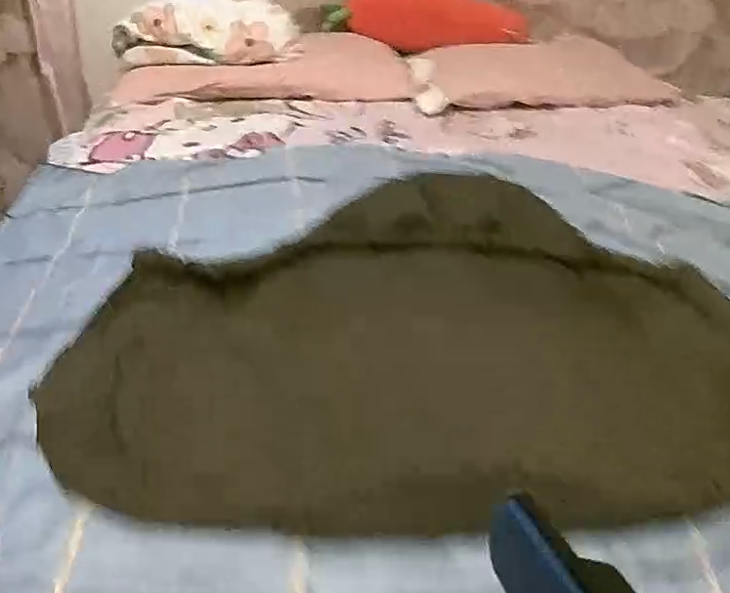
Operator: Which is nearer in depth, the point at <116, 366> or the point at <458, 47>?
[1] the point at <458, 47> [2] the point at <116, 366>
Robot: 2
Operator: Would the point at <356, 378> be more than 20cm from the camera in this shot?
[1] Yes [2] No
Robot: 1
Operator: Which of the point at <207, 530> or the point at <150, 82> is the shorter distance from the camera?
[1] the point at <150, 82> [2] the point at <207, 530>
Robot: 2
